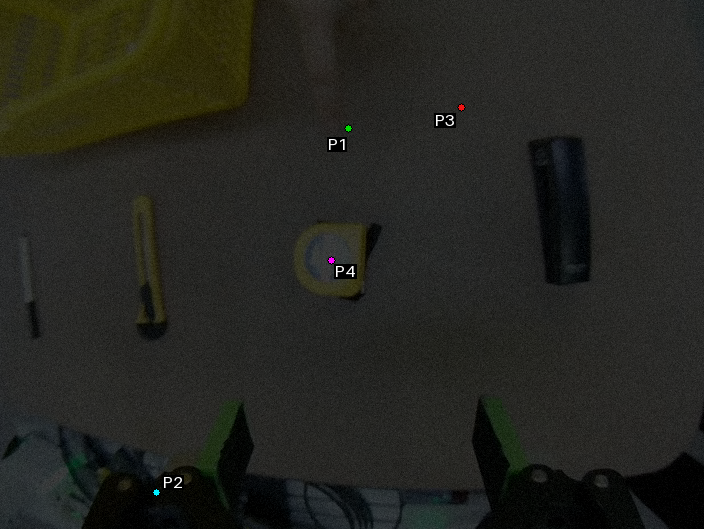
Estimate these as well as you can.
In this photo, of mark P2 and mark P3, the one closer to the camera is mark P2.
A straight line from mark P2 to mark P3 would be 341 millimeters long.
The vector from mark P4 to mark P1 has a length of 116 millimeters.
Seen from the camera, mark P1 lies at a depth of 348 millimeters.
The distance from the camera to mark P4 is 336 millimeters.
